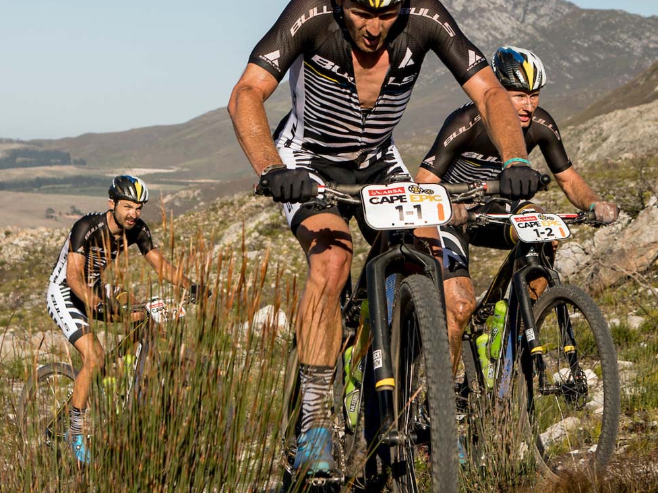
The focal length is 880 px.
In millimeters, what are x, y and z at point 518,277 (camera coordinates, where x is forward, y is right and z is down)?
(5662, 1168, 192)

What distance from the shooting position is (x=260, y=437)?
10.9 ft

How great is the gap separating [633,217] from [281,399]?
42.9ft

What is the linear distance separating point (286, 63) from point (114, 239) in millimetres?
2585

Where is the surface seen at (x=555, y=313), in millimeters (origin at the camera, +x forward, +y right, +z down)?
(5764, 1411, 420)

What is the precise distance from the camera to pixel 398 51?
4.46 metres

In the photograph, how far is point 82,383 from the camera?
18.9ft

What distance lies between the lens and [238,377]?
317cm

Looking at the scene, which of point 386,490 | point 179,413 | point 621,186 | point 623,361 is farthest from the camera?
point 621,186

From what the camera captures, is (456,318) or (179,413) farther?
(456,318)

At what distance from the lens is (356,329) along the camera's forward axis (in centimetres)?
435

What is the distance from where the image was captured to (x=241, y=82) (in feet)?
13.6

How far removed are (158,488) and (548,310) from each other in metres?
3.32

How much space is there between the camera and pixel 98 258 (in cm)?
706

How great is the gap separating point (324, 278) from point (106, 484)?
4.88ft

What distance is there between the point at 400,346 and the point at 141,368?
125 centimetres

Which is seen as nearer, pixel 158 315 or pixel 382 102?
pixel 158 315

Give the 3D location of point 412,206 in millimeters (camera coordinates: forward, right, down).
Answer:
(3680, 338, -166)

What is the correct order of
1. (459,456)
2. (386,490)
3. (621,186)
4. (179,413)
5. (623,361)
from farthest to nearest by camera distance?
(621,186)
(623,361)
(386,490)
(459,456)
(179,413)

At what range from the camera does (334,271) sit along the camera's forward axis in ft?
13.3

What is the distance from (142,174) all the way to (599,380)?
400cm

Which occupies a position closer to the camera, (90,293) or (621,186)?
(90,293)

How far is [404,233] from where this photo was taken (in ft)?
12.9
